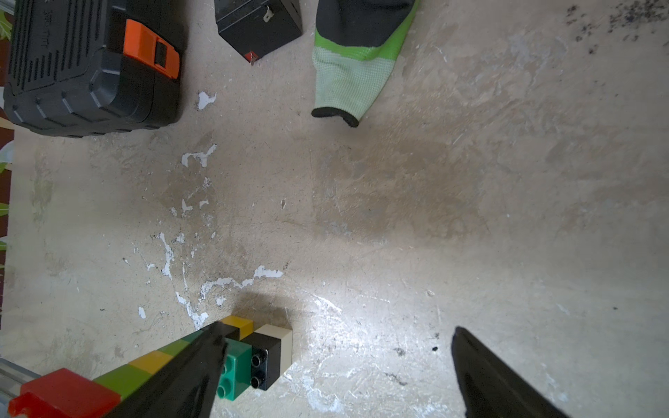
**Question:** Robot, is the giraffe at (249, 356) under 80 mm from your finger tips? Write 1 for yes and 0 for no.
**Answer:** 0

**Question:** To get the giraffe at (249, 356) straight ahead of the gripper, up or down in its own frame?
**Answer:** down

